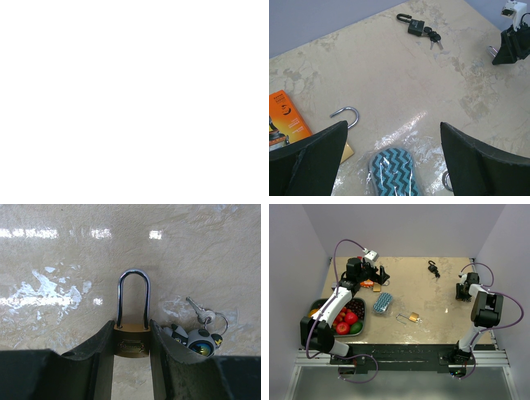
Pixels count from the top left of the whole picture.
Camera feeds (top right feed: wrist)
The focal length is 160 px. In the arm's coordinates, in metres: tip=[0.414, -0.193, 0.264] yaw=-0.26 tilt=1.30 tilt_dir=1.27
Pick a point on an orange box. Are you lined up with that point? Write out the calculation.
Orange box: pixel (285, 118)
Spot straight below the gripper: (384, 153)
Offset right in the picture ≈ -0.218 m
Offset up in the picture ≈ 0.071 m
Picture right, in the arm's axes = (cos(yaw), sin(yaw)) = (cos(-0.26), sin(-0.26)) = (0.966, -0.257)
Picture up, in the arm's axes = (-sin(yaw), cos(yaw)) = (0.257, 0.966)
Move = offset right × picture right + offset up × picture up = -0.218 × (0.966, -0.257) + 0.071 × (0.257, 0.966) = (-0.192, 0.125) m
New position = tip + move = (0.414, -0.193) + (-0.192, 0.125) = (0.222, -0.068) m
Distance to move = √((-0.192)² + 0.125²) = 0.229 m
Lined up (within 0.02 m)? 0.229 ≥ 0.02, so no
